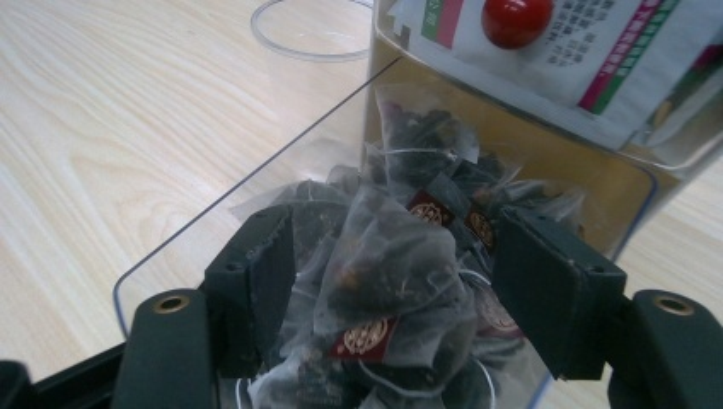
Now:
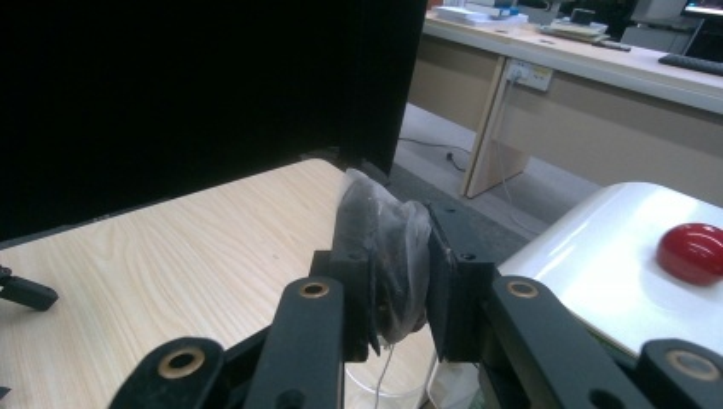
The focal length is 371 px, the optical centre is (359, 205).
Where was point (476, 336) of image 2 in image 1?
on the gripper
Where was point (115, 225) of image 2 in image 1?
out of view
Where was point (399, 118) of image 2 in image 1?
out of view
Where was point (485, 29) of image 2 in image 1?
out of view
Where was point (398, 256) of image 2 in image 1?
moved
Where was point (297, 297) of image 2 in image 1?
on the gripper
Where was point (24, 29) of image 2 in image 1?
out of view
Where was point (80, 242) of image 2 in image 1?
out of view
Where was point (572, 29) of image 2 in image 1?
out of view
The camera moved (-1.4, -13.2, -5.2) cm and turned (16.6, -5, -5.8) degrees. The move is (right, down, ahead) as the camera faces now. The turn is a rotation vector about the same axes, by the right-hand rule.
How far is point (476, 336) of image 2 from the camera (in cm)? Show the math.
Match in image 1: it moves with the camera, so can't triangulate
Estimated depth ~ 8.0 cm
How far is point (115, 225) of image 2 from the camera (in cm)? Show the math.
Match in image 1: out of view, so can't triangulate
Estimated depth ~ 46.8 cm
